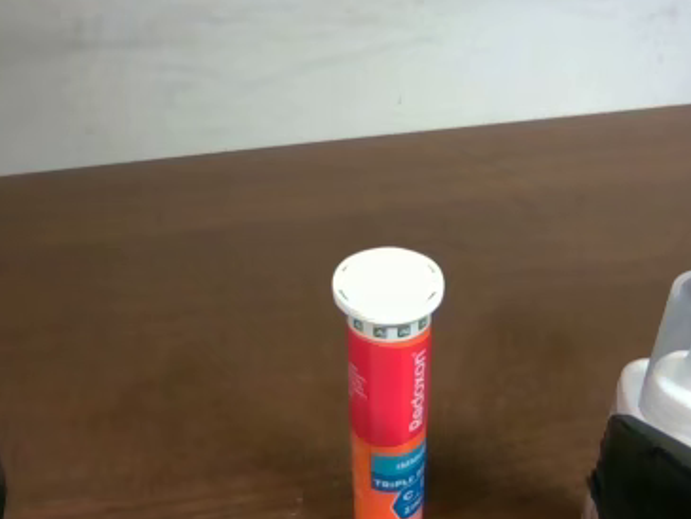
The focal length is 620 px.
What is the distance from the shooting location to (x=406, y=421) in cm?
20.8

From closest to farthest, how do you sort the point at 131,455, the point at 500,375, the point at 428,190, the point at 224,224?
the point at 131,455
the point at 500,375
the point at 224,224
the point at 428,190

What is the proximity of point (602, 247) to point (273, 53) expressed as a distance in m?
0.335

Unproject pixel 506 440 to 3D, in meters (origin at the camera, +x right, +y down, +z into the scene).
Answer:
(0.078, 0.088, 0.309)

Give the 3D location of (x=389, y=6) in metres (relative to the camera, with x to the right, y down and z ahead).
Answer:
(0.040, -0.234, 0.563)

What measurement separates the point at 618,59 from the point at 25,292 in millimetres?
584

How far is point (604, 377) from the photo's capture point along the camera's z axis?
13.48 inches

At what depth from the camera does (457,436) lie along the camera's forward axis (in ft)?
1.025

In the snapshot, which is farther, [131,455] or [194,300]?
[194,300]

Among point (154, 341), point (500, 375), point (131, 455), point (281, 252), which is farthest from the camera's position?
point (281, 252)

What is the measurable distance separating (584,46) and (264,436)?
1.649 ft

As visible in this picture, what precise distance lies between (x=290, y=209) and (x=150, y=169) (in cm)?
17.3

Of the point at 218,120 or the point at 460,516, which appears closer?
the point at 460,516

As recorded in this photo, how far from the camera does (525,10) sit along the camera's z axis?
583 millimetres

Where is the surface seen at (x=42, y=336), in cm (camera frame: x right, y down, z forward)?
(-19.8, 5.0, 39.0)

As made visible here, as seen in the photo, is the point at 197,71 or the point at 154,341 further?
the point at 197,71

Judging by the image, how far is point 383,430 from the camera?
210 millimetres

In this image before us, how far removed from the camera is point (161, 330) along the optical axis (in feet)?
1.282

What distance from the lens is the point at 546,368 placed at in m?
0.349

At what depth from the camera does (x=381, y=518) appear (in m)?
0.239

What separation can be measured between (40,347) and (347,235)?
22.9 cm

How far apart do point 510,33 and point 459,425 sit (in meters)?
0.420

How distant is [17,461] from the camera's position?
0.308 m
